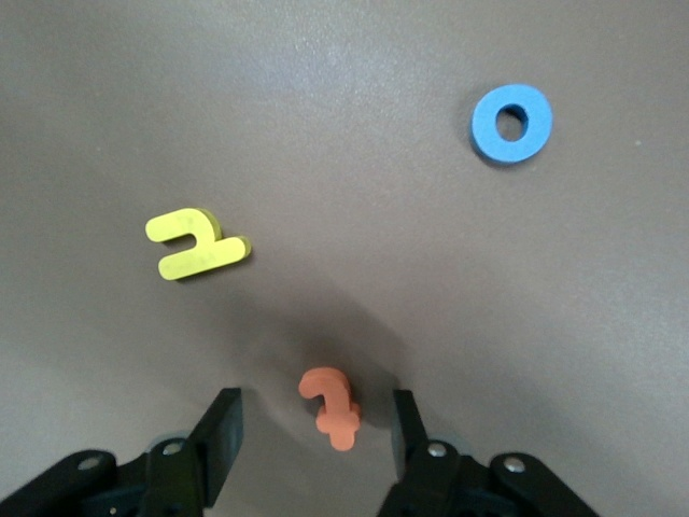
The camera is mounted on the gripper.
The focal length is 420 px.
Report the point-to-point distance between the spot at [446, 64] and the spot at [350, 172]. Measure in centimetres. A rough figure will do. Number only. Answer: 5
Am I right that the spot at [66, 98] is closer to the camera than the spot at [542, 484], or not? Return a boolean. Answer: False
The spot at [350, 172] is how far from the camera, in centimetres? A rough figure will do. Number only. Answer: 15
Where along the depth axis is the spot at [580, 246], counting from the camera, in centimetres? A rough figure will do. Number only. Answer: 14
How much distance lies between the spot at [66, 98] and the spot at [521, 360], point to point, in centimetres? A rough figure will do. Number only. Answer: 19
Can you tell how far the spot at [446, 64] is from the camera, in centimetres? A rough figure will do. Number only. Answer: 14
